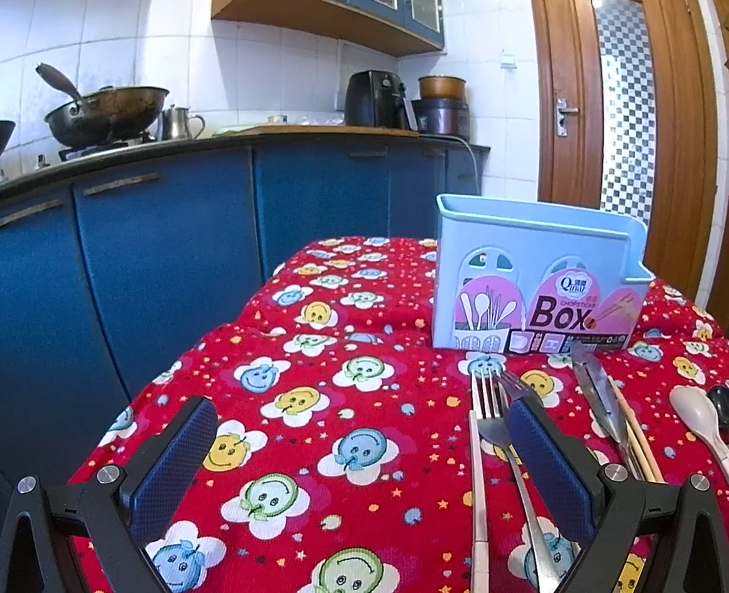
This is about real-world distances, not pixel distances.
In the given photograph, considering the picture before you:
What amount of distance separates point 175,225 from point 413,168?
0.81m

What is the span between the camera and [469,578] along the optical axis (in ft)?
0.33

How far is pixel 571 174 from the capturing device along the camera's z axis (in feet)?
4.22

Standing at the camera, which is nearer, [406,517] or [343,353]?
[406,517]

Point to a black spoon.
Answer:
(726, 408)

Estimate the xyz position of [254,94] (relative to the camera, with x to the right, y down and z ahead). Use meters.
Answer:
(-0.417, -0.762, 1.102)

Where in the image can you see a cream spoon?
(700,419)

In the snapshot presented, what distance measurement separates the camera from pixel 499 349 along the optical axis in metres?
0.26

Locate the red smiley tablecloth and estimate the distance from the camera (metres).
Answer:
[316, 446], 0.175 metres

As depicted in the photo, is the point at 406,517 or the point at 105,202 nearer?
the point at 406,517

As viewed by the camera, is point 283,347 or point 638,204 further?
point 638,204

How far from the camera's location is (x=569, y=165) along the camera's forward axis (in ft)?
4.20

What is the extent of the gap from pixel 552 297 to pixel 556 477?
0.19 m

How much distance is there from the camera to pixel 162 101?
2.088 ft

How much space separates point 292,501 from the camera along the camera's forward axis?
0.462 ft

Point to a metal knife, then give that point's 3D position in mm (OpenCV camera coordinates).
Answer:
(600,396), at (160, 67, 187)

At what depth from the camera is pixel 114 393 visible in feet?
1.79

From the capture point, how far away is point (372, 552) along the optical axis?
11.6 centimetres

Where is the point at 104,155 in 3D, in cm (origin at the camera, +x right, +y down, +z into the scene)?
(-44.2, -24.0, 43.0)

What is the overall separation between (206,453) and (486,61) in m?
1.84

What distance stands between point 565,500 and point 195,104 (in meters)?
1.29
